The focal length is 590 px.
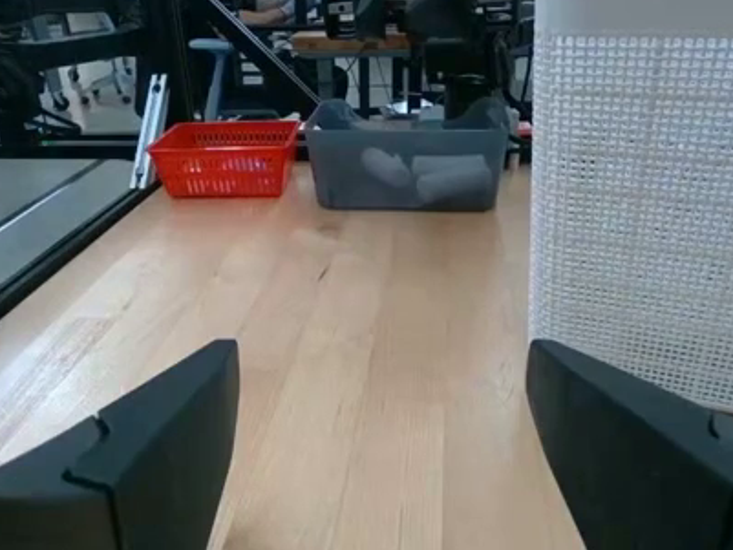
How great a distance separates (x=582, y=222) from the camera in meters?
0.31

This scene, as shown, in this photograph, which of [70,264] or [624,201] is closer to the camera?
[624,201]

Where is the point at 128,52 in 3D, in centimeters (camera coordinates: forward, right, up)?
(68.8, -28.3, 26.6)

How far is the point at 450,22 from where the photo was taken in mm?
528

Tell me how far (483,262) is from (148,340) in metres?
0.26

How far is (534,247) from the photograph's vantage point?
32.1 cm

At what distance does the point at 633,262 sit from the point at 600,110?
3.19 inches

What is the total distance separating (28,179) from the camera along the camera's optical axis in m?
3.08

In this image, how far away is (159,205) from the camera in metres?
0.60

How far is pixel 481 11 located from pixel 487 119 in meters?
0.15

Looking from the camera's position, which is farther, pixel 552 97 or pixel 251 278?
pixel 251 278

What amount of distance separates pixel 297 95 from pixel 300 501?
0.52 metres

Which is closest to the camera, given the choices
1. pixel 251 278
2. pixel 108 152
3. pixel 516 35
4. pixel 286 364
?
pixel 286 364

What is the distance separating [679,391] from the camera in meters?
0.33

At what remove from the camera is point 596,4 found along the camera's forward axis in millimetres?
259

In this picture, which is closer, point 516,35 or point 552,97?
point 552,97

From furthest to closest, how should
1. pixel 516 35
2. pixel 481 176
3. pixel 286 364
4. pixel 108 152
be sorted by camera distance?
pixel 108 152 > pixel 516 35 > pixel 481 176 > pixel 286 364

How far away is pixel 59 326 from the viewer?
1.352 ft

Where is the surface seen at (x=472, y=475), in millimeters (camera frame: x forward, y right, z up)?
(293, 51, -98)

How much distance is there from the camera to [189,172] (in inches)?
23.61

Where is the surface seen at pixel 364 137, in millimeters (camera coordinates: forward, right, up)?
(532, -2, 123)

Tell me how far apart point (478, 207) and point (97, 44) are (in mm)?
494

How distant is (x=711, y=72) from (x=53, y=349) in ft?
1.32
